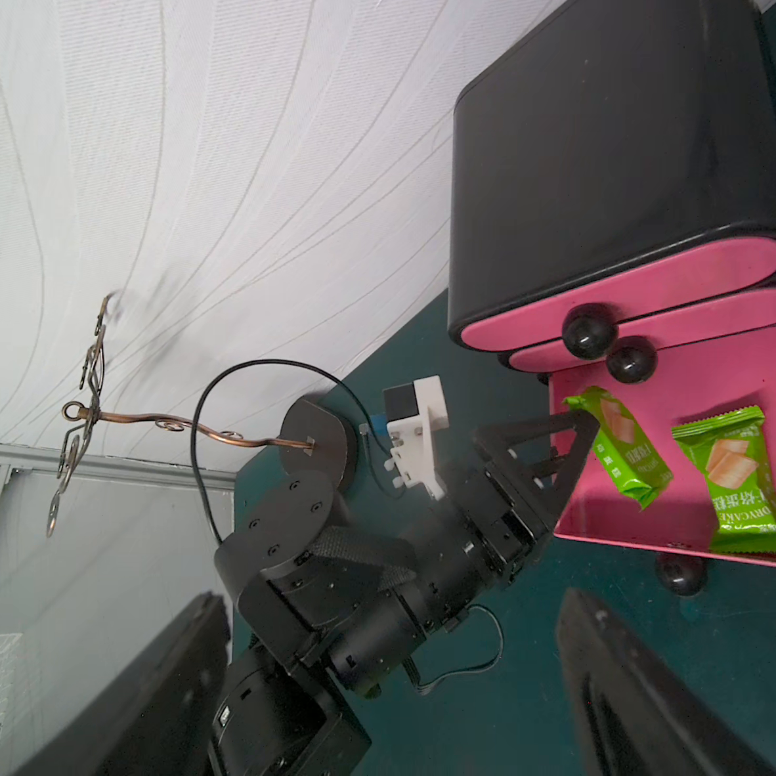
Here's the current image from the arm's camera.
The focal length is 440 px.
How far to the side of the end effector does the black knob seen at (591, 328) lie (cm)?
11.8 cm right

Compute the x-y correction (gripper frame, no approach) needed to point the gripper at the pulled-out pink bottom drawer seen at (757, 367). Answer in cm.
26.2 cm right and 4.8 cm down

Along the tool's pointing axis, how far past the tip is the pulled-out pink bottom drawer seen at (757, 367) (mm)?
219 mm

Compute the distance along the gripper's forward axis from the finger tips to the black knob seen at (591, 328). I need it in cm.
17.6 cm

